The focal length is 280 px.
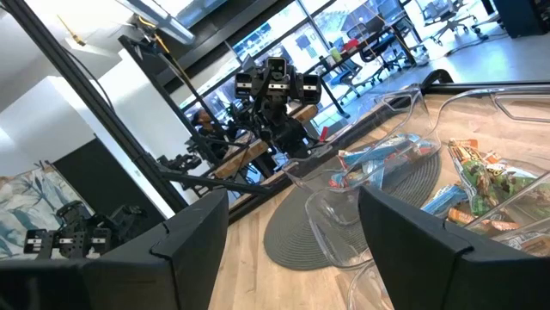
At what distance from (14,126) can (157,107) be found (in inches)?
55.23

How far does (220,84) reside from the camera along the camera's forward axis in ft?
12.814

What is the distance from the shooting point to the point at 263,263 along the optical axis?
0.517 meters

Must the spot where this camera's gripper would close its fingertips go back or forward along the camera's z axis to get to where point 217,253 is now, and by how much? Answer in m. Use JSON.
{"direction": "back", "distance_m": 0.019}

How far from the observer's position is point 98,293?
1.49 inches

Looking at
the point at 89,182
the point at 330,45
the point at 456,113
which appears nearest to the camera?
the point at 456,113

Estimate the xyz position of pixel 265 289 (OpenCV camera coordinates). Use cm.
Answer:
(-1.6, 21.4, 44.5)

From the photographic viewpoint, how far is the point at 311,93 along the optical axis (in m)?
0.612

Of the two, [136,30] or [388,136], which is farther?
[136,30]

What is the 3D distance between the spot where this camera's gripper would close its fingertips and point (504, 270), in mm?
68

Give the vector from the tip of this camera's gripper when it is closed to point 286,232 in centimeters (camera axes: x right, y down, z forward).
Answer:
(1.3, 13.6, 45.6)

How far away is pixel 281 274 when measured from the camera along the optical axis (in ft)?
1.494

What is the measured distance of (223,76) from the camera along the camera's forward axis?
391.8cm

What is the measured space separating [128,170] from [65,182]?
0.637m

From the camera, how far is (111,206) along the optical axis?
9.420 ft

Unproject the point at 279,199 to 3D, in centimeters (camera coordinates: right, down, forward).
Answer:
(1.3, 11.6, 73.7)

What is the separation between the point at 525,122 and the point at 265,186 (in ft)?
1.881

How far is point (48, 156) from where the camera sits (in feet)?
9.573

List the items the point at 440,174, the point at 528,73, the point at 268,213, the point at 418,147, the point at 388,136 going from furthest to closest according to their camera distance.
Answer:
1. the point at 528,73
2. the point at 268,213
3. the point at 388,136
4. the point at 418,147
5. the point at 440,174

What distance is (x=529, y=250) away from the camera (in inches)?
9.22

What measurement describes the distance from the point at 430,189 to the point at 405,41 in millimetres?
4161

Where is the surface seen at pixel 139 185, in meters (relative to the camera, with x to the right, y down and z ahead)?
(-1.402, 0.316, 2.899)

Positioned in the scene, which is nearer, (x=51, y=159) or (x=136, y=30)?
(x=51, y=159)

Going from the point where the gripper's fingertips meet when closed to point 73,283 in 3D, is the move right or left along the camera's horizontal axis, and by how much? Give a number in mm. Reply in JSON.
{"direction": "left", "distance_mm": 36}

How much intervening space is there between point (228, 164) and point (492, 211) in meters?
1.631

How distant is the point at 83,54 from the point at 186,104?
1.549 metres

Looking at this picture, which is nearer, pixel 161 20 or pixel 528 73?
pixel 528 73
